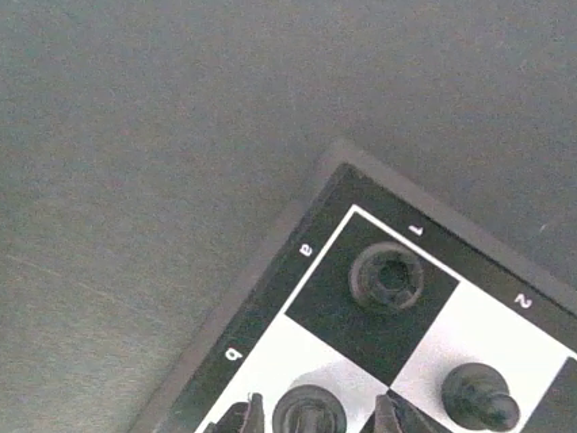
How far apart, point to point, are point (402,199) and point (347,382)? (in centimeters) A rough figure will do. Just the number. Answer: 5
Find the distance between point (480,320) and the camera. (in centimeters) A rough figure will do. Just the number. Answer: 13
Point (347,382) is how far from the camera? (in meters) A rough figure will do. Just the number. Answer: 0.13
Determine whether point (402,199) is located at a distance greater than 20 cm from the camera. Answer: No.
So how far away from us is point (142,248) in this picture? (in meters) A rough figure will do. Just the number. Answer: 0.15
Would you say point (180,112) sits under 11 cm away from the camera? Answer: No.
